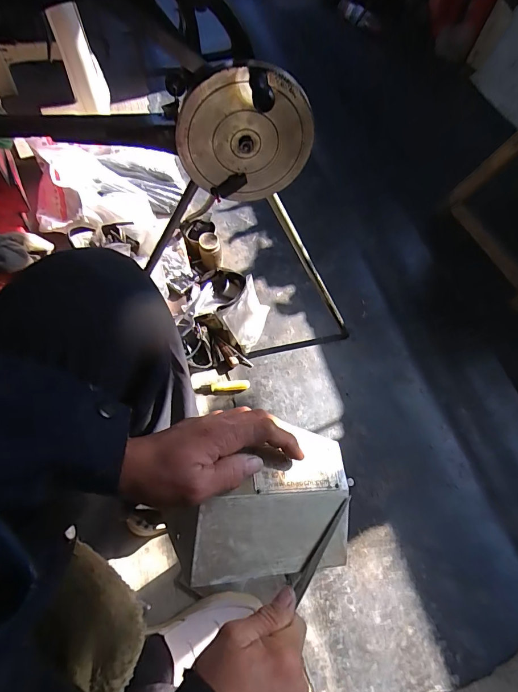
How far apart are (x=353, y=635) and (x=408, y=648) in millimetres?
86

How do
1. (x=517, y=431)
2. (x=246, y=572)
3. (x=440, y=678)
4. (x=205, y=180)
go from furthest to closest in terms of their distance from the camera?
(x=517, y=431), (x=440, y=678), (x=205, y=180), (x=246, y=572)

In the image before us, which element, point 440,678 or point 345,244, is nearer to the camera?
point 440,678

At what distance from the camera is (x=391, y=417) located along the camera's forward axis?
758mm

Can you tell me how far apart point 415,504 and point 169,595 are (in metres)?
0.451

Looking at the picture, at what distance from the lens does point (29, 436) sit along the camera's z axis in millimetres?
271

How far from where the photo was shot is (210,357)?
0.724 m

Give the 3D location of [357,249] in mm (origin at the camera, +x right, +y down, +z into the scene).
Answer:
(243, -236, 916)

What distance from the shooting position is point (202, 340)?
0.725 meters

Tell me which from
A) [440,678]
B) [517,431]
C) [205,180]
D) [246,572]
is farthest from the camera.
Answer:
[517,431]

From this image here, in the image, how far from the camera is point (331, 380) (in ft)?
2.560

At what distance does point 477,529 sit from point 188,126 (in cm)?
79.9

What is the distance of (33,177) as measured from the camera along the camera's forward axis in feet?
3.303

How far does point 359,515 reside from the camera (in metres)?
0.671

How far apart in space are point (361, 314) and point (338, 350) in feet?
0.361

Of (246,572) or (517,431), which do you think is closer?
(246,572)

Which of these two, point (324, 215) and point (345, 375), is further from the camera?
point (324, 215)

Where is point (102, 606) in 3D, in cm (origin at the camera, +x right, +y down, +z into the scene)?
(-16.8, 28.0, 39.6)

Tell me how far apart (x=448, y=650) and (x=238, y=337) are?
2.065 feet

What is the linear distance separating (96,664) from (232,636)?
212mm

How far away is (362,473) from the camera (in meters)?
0.702

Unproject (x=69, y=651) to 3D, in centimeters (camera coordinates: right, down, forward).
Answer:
(-19.1, 30.7, 37.0)

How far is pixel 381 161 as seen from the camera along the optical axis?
4.415 feet
